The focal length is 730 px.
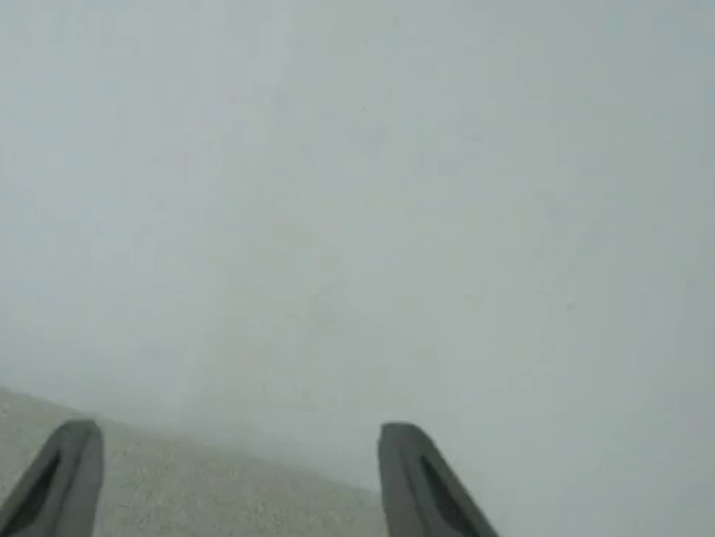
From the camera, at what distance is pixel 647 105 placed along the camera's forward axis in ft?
1.694

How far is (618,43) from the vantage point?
1.643 ft

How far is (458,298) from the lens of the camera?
0.561 meters

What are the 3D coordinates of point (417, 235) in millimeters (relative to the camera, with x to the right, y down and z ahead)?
(41, -22, 542)

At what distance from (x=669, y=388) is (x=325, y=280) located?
27.9 cm

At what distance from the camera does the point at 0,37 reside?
0.481 meters

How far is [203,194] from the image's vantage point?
52.5cm

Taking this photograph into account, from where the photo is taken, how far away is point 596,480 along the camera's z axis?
0.624 meters

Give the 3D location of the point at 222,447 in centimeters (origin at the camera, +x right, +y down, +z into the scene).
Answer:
(-11.5, 15.2, 60.2)

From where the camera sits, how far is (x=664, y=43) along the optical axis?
1.648ft

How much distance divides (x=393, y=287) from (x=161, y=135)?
0.660 feet

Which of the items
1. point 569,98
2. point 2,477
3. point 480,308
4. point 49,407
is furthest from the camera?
point 480,308

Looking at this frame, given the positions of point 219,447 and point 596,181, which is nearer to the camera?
point 596,181

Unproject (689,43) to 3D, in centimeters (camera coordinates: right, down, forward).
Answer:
(20.3, -13.8, 50.3)

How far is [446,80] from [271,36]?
0.118 meters

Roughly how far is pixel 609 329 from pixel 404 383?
15.6 cm

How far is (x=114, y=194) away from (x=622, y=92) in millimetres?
349

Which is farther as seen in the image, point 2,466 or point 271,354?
point 271,354

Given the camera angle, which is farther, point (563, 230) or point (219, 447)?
point (219, 447)

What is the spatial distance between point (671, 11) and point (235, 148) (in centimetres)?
28.5

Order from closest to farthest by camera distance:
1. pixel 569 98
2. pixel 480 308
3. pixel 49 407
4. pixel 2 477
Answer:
pixel 2 477 → pixel 49 407 → pixel 569 98 → pixel 480 308

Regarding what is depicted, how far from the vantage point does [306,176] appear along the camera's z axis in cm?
52.4

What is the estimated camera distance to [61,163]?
0.513 meters
